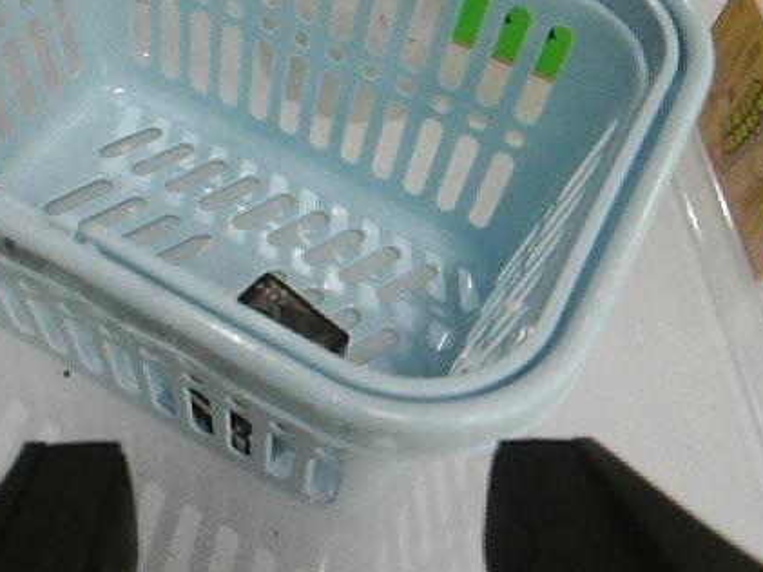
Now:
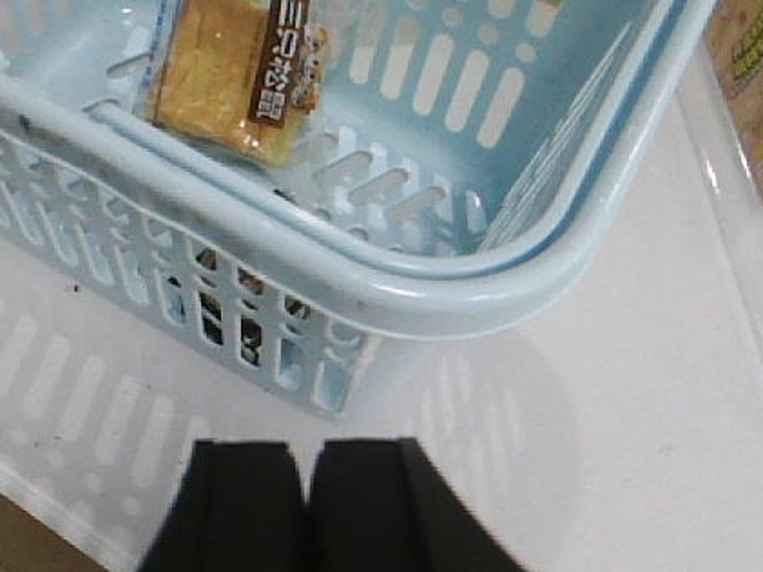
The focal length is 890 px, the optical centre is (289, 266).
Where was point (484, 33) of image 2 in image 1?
[474, 118]
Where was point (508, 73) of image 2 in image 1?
[497, 157]
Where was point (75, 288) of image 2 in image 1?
[65, 373]
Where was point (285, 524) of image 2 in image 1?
on the gripper
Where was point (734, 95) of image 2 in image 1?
[725, 169]
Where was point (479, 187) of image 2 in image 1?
[471, 264]
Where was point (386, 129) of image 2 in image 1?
[378, 206]
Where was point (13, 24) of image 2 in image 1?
[6, 108]
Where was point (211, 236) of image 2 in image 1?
[197, 355]
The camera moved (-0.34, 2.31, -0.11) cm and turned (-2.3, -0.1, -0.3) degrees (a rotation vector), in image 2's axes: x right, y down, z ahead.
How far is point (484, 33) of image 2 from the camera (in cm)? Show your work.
Match in image 1: (474, 118)
Lens distortion: small
With the camera's turn undone = (474, 118) rotated by (2.3, 0.1, 0.3) degrees = (478, 82)
Parallax in y = 82 - 33 = 49 px
Pixels from centre = 82 - 266 = -184 px
Depth = (focal length * move down - pixels from centre * move ahead) / parallax = (890 * 2.31 - (-184) * (-0.11)) / 49 = (2055.9 - 20.24) / 49 = 2035.66 / 49 = 41.5 cm
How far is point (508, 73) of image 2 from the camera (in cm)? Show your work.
Match in image 1: (497, 157)
Lens distortion: small
With the camera's turn undone = (497, 157) rotated by (2.3, 0.1, 0.3) degrees = (501, 122)
Parallax in y = 122 - 73 = 49 px
Pixels from centre = 122 - 266 = -144 px
Depth = (focal length * move down - pixels from centre * move ahead) / parallax = (890 * 2.31 - (-144) * (-0.11)) / 49 = (2055.9 - 15.84) / 49 = 2040.06 / 49 = 41.6 cm
